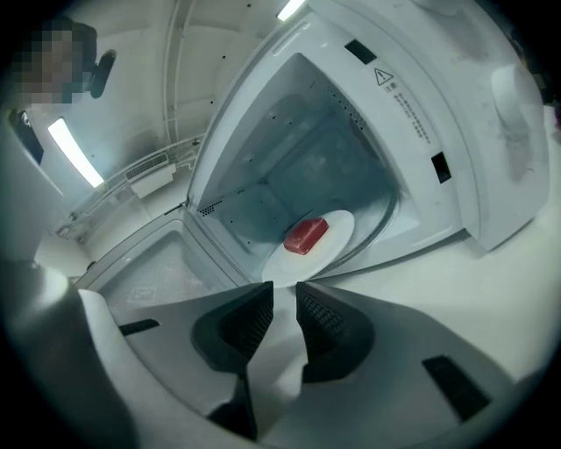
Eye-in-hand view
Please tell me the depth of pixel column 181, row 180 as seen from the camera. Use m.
2.714 metres
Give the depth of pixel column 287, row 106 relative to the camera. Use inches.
6.0 inches
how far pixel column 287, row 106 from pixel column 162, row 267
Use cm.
31.9 centimetres
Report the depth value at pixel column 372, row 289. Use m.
0.121 metres
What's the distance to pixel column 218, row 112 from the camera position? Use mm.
113 millimetres
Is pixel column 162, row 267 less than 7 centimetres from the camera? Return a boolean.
false
